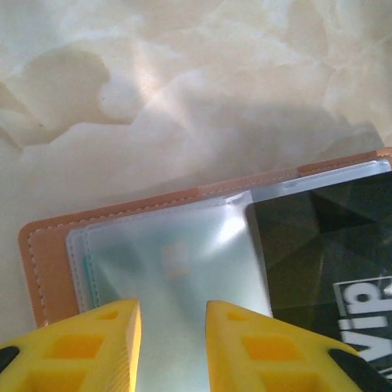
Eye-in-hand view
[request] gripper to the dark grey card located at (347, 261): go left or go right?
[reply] right
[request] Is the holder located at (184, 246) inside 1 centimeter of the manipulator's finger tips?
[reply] no
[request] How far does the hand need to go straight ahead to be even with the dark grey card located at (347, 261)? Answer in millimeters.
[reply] approximately 7 millimeters
